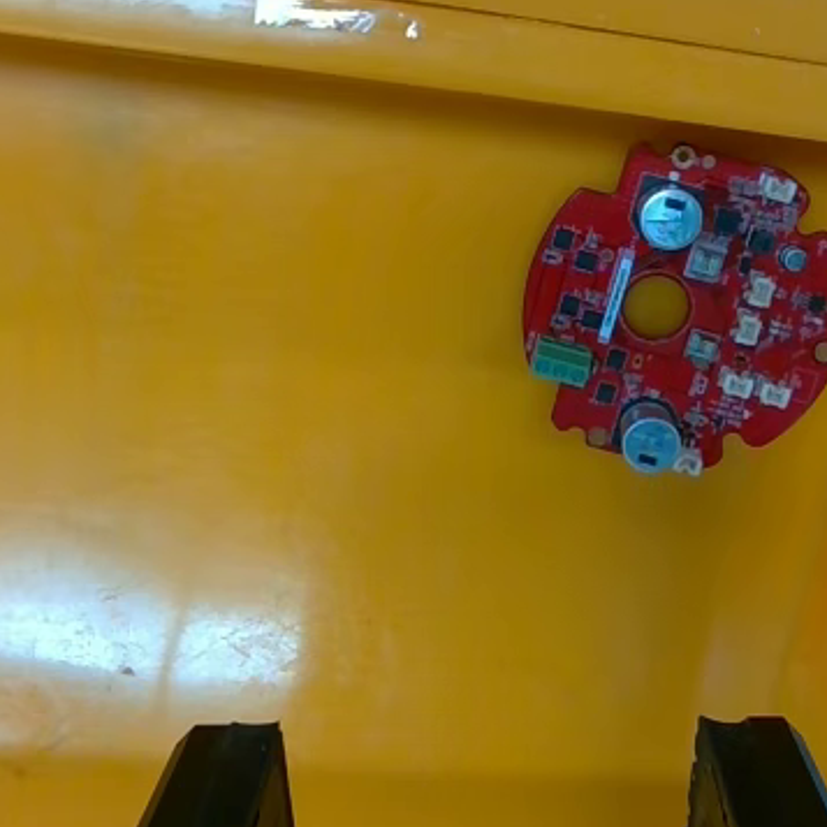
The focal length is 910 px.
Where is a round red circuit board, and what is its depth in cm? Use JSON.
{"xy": [763, 320], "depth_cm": 25.9}
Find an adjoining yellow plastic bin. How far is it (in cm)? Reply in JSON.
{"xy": [286, 31], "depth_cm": 17.6}
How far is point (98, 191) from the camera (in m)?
0.244
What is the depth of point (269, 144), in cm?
24.5
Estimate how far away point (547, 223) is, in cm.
25.8
